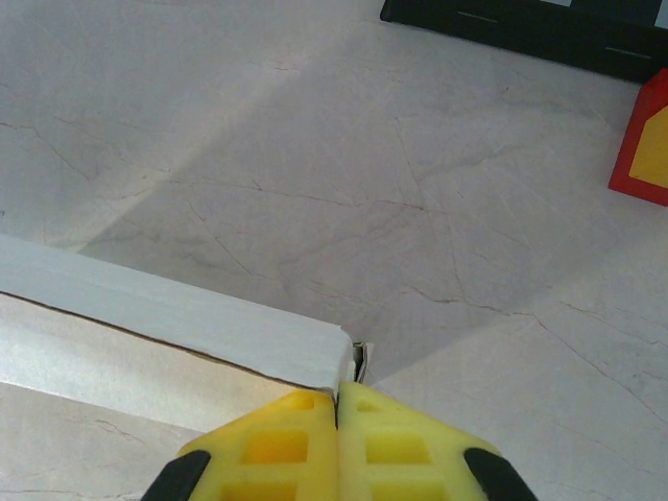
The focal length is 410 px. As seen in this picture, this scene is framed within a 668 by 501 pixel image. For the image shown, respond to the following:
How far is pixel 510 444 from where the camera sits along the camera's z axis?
8.23 inches

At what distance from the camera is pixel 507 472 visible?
0.190 feet

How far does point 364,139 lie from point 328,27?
0.08 metres

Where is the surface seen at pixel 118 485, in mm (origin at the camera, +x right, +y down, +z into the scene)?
(-118, 131, 228)

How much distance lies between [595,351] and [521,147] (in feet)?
0.39

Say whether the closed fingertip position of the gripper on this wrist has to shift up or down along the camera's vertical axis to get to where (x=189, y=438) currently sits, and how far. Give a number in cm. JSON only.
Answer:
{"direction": "down", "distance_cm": 7.0}

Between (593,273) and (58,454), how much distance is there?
0.32 metres

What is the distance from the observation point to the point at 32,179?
268 millimetres

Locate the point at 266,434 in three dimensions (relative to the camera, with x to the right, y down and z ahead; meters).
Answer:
(-0.011, 0.032, 0.071)

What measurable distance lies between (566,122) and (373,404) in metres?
0.23

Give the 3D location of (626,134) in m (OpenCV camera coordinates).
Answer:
(0.166, -0.066, 0.226)

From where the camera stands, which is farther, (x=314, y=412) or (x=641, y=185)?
(x=641, y=185)

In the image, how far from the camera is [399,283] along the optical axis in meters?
0.23

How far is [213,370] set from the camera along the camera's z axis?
9.8 cm

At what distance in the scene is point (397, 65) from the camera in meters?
0.25

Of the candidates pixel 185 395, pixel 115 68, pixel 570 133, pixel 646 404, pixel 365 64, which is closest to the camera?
pixel 185 395

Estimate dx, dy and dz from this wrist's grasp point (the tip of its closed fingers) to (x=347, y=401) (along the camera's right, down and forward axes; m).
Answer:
(0.002, -0.006, -0.012)

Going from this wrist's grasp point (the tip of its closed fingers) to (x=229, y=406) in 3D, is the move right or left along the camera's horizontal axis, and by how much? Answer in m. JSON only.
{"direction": "left", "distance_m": 0.026}

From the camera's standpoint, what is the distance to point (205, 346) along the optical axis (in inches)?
4.02

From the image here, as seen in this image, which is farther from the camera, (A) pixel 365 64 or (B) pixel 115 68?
(B) pixel 115 68

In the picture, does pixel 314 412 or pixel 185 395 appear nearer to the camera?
pixel 314 412

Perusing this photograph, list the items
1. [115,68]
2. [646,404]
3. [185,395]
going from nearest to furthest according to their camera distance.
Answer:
[185,395] < [646,404] < [115,68]

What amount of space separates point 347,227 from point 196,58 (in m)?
0.15

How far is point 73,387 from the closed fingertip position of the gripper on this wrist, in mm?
74

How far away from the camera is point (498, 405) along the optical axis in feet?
0.70

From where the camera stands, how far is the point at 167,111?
0.869 feet

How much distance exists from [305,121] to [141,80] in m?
0.12
